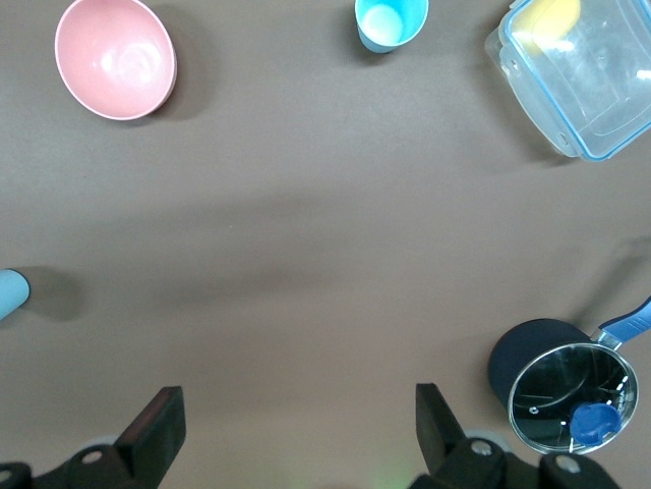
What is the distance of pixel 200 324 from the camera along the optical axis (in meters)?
0.588

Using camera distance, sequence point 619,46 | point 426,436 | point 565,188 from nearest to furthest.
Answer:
point 426,436 < point 619,46 < point 565,188

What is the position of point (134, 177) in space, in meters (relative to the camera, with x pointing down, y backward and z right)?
(-0.093, -0.531, -0.262)

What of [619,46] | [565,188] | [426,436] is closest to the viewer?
[426,436]

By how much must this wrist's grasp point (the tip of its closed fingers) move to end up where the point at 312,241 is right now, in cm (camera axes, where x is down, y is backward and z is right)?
(-6.6, -38.9, -1.1)

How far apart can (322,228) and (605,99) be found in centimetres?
37.4

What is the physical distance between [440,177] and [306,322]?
0.922 ft

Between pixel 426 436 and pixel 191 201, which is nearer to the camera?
pixel 426 436

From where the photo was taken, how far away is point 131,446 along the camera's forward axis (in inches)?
4.45

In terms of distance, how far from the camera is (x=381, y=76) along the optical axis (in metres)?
0.496

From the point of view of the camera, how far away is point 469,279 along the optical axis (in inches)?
22.31

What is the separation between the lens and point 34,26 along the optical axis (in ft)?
1.587

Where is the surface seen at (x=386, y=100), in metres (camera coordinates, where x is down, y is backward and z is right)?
(-0.187, -0.504, 0.074)

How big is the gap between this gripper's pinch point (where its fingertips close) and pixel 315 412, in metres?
0.506

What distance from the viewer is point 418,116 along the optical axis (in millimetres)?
509

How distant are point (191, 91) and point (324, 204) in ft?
0.737

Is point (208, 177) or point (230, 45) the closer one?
point (230, 45)

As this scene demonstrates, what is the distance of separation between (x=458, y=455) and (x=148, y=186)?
532mm

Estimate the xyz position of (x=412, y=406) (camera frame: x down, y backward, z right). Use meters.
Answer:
(0.256, -0.624, 0.134)

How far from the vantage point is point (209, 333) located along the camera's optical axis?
592 mm

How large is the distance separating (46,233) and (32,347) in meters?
0.189

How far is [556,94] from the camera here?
1.448 feet

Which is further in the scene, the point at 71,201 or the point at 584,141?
the point at 71,201

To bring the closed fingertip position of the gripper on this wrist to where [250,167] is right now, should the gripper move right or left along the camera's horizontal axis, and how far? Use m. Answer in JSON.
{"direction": "left", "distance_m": 0.093}

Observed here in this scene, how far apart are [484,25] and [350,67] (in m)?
0.172

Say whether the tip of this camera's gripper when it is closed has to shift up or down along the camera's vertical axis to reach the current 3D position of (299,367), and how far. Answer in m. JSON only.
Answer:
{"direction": "down", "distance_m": 0.127}

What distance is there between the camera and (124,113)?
0.483m
